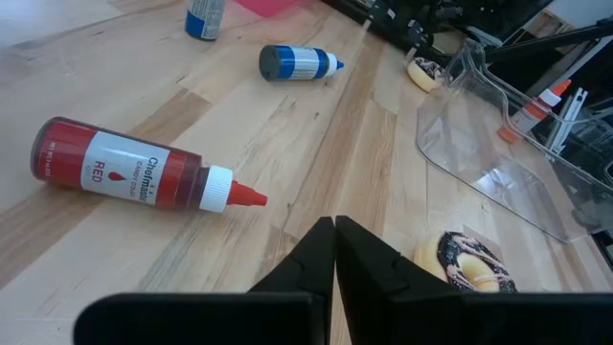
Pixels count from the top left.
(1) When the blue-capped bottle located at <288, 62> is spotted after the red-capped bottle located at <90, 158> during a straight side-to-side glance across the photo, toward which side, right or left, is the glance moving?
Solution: right
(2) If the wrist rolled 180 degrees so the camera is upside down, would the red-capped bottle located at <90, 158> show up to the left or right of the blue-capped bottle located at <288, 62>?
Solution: right
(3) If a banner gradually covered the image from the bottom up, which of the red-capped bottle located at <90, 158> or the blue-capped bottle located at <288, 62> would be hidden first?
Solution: the red-capped bottle
